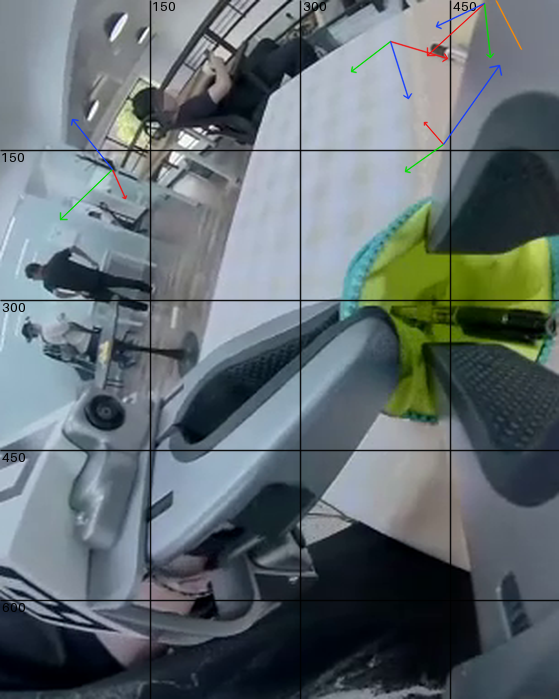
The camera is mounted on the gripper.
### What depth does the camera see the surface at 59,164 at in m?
Estimated at 3.29 m.

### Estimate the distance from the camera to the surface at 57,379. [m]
Its depth is about 3.65 m.

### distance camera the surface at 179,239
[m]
The surface at 179,239 sits about 3.31 m away.

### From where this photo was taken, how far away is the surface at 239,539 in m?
Its depth is about 0.11 m.

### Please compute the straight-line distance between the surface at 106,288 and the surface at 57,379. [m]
Best guess: 1.74 m.

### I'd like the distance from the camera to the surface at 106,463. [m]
That's 0.12 m.

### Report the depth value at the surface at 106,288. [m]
3.25 m.

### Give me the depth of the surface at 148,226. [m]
The camera is 4.80 m from the surface at 148,226.

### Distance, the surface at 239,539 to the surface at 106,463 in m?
approx 0.07 m

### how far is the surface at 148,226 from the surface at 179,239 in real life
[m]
About 2.17 m, straight-line.

